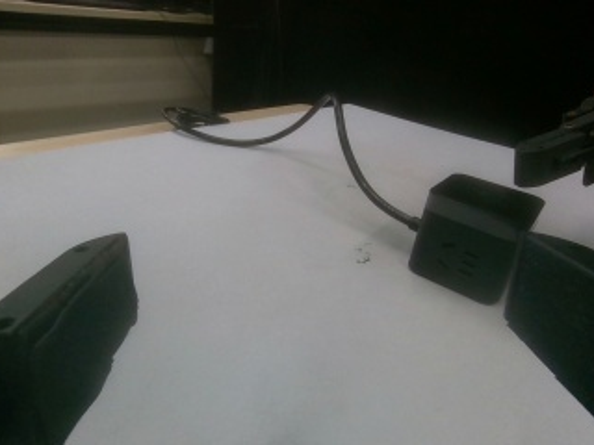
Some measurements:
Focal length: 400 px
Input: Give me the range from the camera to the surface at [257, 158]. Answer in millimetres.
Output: about 428mm
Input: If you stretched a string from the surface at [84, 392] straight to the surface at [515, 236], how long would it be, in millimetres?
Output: about 226mm
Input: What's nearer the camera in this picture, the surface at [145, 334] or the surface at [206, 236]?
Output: the surface at [145, 334]
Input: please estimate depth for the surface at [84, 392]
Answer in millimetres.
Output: about 67mm
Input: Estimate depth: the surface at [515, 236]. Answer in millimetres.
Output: about 228mm
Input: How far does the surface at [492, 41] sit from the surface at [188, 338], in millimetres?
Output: about 783mm
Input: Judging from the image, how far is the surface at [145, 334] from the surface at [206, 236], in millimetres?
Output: about 98mm
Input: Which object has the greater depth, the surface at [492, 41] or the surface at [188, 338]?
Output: the surface at [492, 41]
